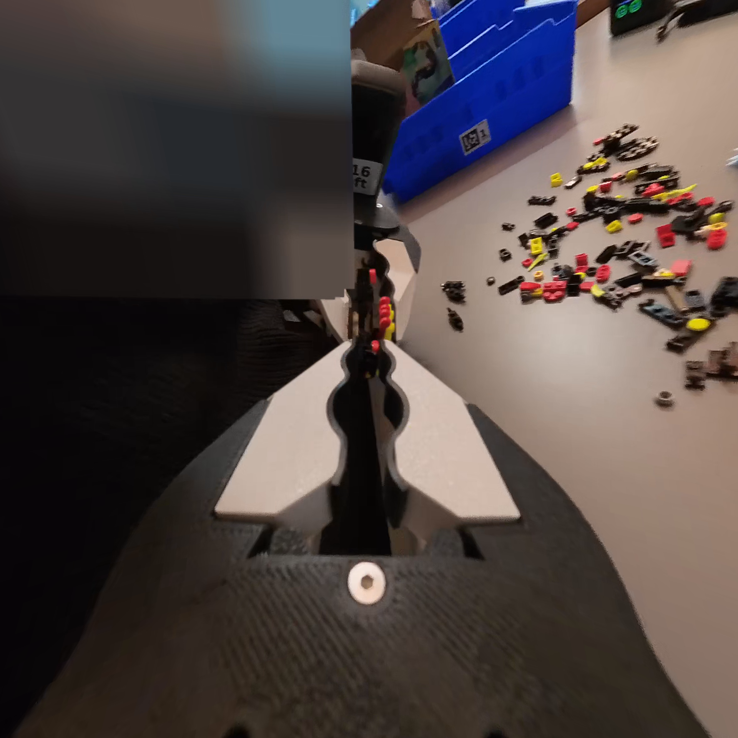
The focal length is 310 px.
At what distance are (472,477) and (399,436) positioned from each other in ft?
0.067

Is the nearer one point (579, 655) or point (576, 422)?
point (579, 655)

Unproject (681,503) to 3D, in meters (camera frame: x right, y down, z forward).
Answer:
(0.146, 0.063, 0.145)

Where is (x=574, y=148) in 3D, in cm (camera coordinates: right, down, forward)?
(24.2, -25.8, 36.3)

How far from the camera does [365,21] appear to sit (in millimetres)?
469

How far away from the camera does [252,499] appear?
66mm

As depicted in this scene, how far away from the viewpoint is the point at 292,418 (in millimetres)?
88

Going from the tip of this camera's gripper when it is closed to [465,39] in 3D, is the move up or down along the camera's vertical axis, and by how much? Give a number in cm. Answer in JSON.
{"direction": "up", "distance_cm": 67.5}

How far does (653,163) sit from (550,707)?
0.411 metres

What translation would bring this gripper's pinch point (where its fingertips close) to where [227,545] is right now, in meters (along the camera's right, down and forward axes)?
(-0.027, 0.048, -0.094)

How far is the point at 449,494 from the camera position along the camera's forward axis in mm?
68

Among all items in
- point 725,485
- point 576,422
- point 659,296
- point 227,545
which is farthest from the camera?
point 659,296

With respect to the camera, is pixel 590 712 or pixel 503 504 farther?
pixel 503 504

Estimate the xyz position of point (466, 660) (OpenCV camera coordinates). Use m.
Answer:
(0.013, 0.040, 0.042)

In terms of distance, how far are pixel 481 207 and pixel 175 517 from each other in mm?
443

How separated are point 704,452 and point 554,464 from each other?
6.5 cm

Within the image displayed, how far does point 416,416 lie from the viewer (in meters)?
0.089

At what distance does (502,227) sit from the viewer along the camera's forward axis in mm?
339

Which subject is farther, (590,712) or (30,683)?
(30,683)

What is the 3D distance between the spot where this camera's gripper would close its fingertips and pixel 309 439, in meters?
0.080

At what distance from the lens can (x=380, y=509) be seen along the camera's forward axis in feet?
0.734

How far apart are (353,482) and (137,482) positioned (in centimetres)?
13.4

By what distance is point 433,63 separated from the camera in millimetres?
461

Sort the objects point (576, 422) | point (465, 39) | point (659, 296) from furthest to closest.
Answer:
point (465, 39) > point (659, 296) > point (576, 422)

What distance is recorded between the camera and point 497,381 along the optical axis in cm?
23.2

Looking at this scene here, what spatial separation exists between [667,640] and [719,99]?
17.85 inches

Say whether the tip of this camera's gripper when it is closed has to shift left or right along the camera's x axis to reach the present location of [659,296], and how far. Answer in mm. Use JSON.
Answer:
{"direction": "right", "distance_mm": 195}
